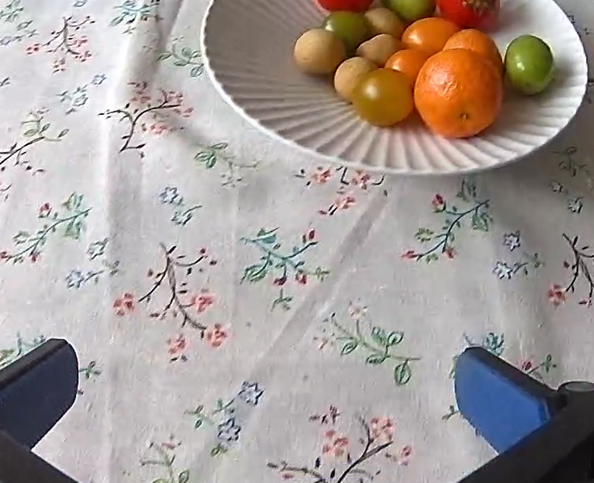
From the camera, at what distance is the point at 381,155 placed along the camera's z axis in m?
0.249

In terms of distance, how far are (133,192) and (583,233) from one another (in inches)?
8.90

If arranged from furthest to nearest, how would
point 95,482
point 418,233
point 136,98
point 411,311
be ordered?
point 136,98 > point 418,233 > point 411,311 > point 95,482

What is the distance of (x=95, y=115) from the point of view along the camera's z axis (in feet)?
1.030

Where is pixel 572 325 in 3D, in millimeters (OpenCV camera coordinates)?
(125, 39, 246)

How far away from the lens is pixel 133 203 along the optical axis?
0.282m

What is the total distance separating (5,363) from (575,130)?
32.4 centimetres

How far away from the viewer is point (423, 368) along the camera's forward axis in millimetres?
236

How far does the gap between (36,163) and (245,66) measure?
0.125 metres

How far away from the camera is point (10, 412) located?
0.337ft

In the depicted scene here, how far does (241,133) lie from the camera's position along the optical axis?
0.306m

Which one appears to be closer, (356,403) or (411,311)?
(356,403)

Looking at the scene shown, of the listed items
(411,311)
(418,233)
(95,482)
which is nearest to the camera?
(95,482)

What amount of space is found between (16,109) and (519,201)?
28.9 centimetres

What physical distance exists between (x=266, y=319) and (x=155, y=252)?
0.204 feet

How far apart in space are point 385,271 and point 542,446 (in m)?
0.187

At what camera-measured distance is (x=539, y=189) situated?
0.936 feet

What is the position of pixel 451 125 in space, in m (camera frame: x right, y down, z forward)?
(0.069, -0.051, 0.255)

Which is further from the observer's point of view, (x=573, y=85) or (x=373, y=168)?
(x=573, y=85)

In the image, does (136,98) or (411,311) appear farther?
(136,98)

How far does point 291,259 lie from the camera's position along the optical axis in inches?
10.49

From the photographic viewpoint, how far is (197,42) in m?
0.349

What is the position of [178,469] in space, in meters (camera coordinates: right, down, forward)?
(-0.045, 0.089, 0.214)
